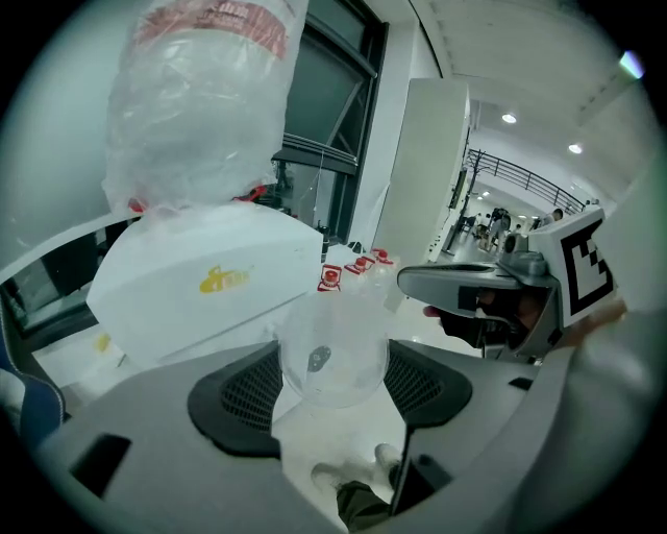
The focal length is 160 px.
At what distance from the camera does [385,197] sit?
3.607 ft

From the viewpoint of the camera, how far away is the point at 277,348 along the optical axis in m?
0.077

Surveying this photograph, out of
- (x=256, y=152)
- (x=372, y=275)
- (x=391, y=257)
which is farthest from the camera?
(x=391, y=257)

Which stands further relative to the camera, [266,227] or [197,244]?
[266,227]

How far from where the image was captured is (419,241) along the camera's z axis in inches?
40.12

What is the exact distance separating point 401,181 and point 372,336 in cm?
118.8

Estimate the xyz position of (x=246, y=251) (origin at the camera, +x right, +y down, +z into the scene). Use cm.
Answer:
(-9.1, -1.3, 15.1)

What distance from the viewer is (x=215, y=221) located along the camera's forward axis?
157 mm

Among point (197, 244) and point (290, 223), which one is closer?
point (197, 244)

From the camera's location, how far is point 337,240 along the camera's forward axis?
1426mm

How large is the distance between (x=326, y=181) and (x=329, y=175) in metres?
0.067

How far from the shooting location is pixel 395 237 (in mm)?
1131

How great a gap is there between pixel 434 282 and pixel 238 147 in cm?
25.6

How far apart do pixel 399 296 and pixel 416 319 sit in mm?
287

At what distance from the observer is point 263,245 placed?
16.4cm

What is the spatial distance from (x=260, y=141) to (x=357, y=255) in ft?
3.927

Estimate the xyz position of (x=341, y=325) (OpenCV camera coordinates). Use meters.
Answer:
(0.005, 0.038, 0.092)

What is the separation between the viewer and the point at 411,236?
41.35 inches

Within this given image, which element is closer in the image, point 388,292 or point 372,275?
point 372,275

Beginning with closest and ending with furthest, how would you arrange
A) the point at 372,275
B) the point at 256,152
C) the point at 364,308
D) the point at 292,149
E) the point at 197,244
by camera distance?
the point at 364,308
the point at 197,244
the point at 256,152
the point at 292,149
the point at 372,275

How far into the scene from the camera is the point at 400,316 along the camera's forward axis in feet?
4.100

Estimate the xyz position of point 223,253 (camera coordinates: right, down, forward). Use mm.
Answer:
(-106, -10, 133)

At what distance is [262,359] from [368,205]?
1302mm
